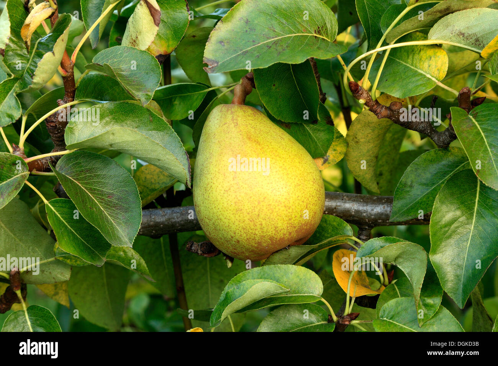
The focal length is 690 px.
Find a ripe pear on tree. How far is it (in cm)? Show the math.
Location: (254, 185)
Opposite edges: (222, 105), (279, 249)
Size in pixels = √((279 - 222)² + (249 - 105)²) = 155 px
Actual size ≈ 8.9 cm
Distance = focal length · actual size / size in pixels = 690 · 8.9 / 155 = 39.6 cm
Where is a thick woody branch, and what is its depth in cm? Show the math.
Location: (333, 205)
Opposite edges: (142, 221), (429, 215)
Size in pixels = √((429 - 142)² + (221 - 215)²) = 287 px
Actual size ≈ 20.0 cm
Distance = focal length · actual size / size in pixels = 690 · 20.0 / 287 = 48.1 cm
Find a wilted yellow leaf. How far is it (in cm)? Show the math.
Location: (345, 272)
Opposite edges: (334, 253), (367, 294)
Size in pixels = √((367 - 334)² + (294 - 253)²) = 53 px
Actual size ≈ 3.3 cm
Distance = focal length · actual size / size in pixels = 690 · 3.3 / 53 = 43.0 cm
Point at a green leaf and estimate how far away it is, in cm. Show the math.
Location: (131, 136)
Opposite edges: (72, 119), (187, 155)
Size in pixels = √((187 - 72)² + (155 - 119)²) = 121 px
Actual size ≈ 6.7 cm
Distance = focal length · actual size / size in pixels = 690 · 6.7 / 121 = 38.2 cm
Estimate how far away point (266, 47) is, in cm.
38.1
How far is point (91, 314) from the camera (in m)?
0.544
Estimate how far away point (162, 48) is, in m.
0.436
